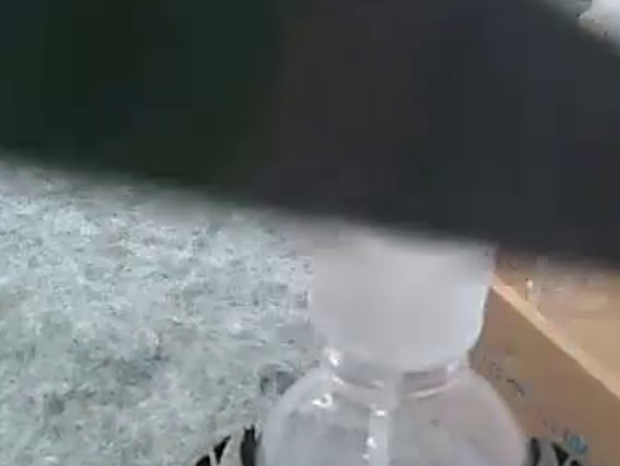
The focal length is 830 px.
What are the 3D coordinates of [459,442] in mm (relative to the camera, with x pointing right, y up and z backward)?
(21, -30, -115)

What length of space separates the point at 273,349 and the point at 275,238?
5.3cm

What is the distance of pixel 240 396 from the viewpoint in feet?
0.850

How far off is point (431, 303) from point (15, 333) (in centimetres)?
19.1

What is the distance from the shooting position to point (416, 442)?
0.114 meters

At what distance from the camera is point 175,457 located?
24.1cm

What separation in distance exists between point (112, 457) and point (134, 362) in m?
0.034

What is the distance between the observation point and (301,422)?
0.399 feet

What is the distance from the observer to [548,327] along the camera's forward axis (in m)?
0.223

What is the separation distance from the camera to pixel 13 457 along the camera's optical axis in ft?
0.778

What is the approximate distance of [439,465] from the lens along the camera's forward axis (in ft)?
0.376

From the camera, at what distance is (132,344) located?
0.270 meters

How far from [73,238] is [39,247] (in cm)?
1.1

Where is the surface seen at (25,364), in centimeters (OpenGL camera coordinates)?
(-8.4, -3.9, -26.0)

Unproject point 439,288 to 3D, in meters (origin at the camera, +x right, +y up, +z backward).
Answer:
(0.017, -0.007, -0.110)

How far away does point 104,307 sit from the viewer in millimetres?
280
